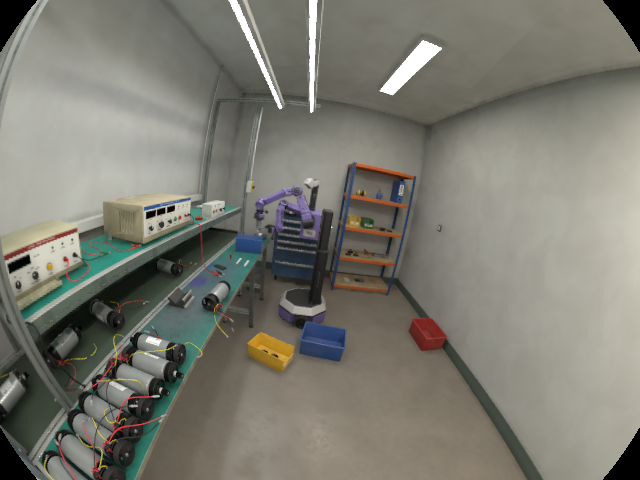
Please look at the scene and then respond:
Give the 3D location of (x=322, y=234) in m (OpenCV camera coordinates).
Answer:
(0.023, -0.051, 2.085)

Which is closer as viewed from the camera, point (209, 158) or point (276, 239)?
point (209, 158)

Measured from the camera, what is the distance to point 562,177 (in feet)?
2.805

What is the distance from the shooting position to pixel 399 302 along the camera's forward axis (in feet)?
10.011

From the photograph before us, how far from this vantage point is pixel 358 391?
57.58 inches

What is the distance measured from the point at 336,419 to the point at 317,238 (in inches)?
59.40

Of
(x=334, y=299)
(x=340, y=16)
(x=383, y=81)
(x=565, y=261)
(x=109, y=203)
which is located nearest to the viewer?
(x=109, y=203)

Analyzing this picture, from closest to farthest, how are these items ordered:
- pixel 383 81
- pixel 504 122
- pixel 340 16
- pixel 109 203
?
pixel 109 203
pixel 340 16
pixel 504 122
pixel 383 81

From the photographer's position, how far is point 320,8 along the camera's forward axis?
0.562 metres

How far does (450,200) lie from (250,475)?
315.5cm

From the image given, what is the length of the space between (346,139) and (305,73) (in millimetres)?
1210

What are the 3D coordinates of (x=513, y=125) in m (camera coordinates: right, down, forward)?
(1.763, -1.043, 1.299)

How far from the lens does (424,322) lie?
2346 millimetres

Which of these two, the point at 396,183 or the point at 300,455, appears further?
the point at 396,183

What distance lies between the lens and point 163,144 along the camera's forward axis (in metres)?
1.409

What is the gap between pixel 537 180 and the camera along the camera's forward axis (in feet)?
3.632

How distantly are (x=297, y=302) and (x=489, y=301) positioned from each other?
188.1 cm

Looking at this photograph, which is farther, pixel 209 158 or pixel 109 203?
pixel 209 158

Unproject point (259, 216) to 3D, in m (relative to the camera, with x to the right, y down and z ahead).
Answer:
(-0.515, -0.200, 1.848)

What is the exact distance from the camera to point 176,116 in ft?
4.792

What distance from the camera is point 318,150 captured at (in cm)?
309.1

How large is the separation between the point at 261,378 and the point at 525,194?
257.6cm

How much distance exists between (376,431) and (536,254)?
1.715m
